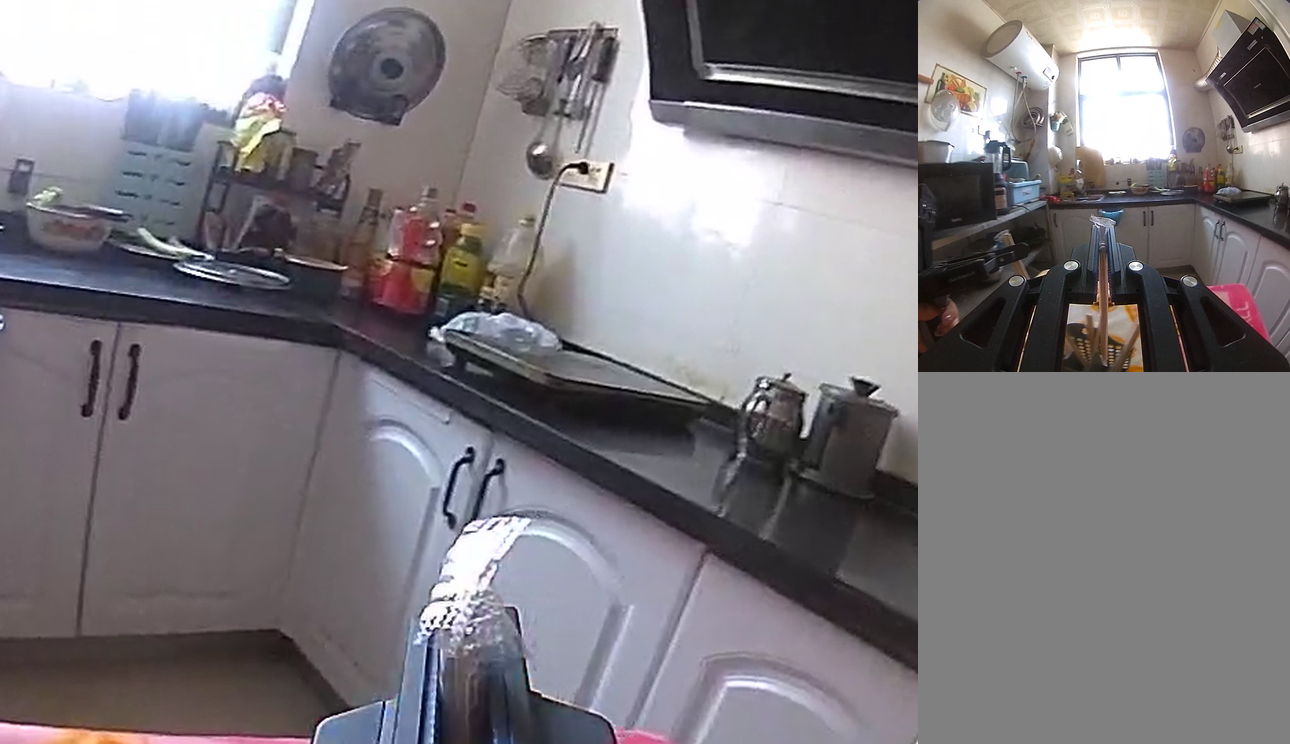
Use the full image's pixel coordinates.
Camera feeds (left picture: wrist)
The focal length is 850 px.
camera proximity pixel (687, 163) vs pixel (155, 344)	Pixel (155, 344).
distance from camera to pixel (416, 322)	1.70m.
pixel (733, 127) to pixel (416, 322) dist	0.74m.
camera depth of pixel (382, 642)	1.36m.
lens-to-pixel (733, 127) distance	1.51m.
pixel (283, 53) distance from viewpoint	1.89m.
sensor-to-pixel (184, 73) distance	1.79m.
real distance pixel (283, 53) to pixel (184, 73)	0.24m.
